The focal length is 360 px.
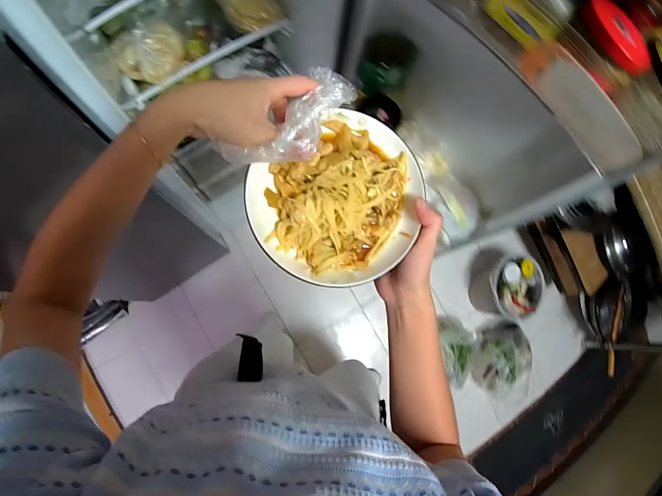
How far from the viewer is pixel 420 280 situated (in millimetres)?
372

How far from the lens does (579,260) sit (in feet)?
3.787

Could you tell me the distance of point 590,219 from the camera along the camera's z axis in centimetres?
101.3

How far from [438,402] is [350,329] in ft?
3.286

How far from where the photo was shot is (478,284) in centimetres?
144.5

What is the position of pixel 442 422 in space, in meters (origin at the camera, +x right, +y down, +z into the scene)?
(0.138, 0.210, 0.382)

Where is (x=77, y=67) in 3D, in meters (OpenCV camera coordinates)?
(-0.330, -0.241, 0.340)

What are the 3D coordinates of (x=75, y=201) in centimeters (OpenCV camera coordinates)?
(-20.0, -3.6, 22.8)

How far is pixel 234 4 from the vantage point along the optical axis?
2.175 ft

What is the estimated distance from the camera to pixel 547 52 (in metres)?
0.225

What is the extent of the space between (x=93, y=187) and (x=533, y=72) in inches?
15.09

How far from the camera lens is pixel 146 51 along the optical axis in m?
0.605

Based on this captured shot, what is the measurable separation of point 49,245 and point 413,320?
366 millimetres

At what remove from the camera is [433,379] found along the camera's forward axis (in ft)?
1.275

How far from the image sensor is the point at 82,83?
0.366m
